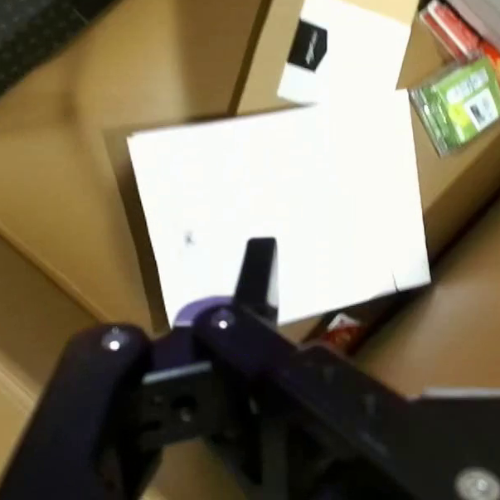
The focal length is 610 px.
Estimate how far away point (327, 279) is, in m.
0.701
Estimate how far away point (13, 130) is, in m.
0.674
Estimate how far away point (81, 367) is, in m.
0.100
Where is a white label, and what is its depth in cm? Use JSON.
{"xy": [354, 48], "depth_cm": 69.4}
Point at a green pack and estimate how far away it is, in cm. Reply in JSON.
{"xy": [462, 102], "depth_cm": 74.2}
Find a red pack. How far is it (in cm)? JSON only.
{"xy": [450, 27], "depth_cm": 76.1}
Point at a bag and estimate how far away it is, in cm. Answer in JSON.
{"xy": [287, 209], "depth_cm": 68.3}
